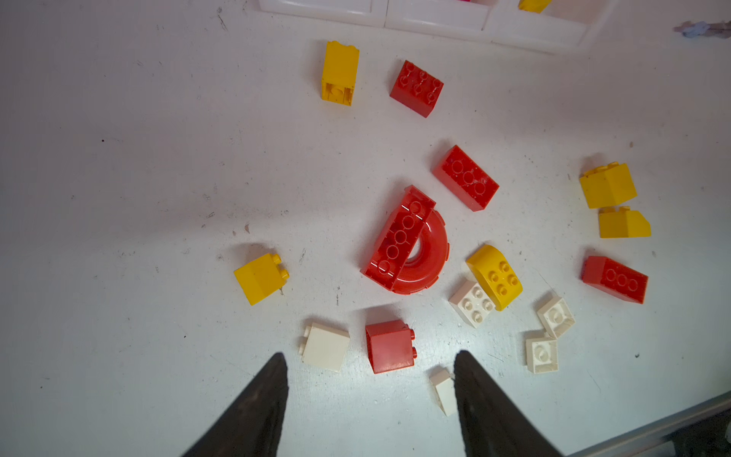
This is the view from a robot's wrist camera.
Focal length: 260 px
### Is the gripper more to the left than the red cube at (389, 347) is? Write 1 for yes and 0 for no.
1

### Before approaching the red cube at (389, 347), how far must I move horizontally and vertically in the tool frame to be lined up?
0.021 m right, then 0.111 m down

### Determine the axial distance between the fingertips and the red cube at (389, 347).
0.099 m

